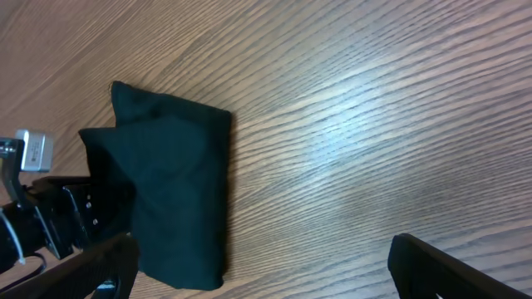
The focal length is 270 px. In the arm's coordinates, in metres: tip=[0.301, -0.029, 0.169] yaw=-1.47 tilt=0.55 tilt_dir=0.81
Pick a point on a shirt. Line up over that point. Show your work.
Shirt: pixel (170, 191)
Spot straight below the gripper: (334, 181)
Offset right in the image ≈ -0.176 m
Offset up in the image ≈ -0.017 m
Image right, in the arm's axes = (cos(yaw), sin(yaw)) = (cos(-1.47), sin(-1.47)) = (0.101, -0.995)
Image up, in the arm's axes = (-sin(yaw), cos(yaw)) = (0.995, 0.101)
Move = offset right · image right + offset up · image up = -0.176 · (0.101, -0.995) + (-0.017) · (0.995, 0.101) = (-0.035, 0.173) m
New position = tip + move = (0.301, -0.029) + (-0.035, 0.173) = (0.266, 0.144) m
Length of the move = √((-0.035)² + 0.173²) = 0.177 m
Already lined up (within 0.02 m)? 0.177 ≥ 0.02, so no
